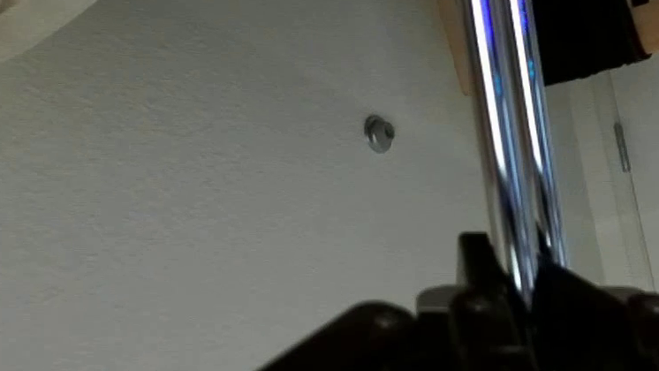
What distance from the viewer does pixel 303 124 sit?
0.90 meters

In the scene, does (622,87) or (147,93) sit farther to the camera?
(622,87)

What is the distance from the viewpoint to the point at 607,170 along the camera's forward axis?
163.0 centimetres

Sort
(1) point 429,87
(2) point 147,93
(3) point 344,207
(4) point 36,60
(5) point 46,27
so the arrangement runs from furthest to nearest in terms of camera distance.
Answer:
(1) point 429,87
(3) point 344,207
(2) point 147,93
(4) point 36,60
(5) point 46,27

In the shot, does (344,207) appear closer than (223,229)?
No

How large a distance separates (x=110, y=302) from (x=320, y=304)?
300 millimetres

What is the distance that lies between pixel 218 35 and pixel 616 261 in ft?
4.12

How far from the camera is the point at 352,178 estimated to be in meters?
0.96

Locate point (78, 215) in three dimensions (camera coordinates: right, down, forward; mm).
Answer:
(-245, 29, 652)

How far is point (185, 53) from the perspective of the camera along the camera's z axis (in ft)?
2.53

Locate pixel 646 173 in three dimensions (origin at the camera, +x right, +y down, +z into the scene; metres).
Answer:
(0.802, -0.030, 1.593)

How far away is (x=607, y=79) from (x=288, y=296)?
115.6 cm

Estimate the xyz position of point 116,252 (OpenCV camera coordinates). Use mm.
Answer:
(-216, 68, 674)

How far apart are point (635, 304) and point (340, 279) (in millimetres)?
798

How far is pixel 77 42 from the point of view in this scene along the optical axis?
2.224 feet

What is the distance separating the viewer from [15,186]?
61.7 cm

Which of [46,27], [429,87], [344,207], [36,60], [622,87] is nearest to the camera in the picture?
[46,27]

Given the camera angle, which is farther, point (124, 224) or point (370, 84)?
point (370, 84)

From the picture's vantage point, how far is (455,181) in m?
1.16

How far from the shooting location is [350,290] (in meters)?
0.92

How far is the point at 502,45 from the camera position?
0.493 feet

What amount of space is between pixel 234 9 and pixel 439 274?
0.55 m

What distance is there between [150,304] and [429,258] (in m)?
0.52
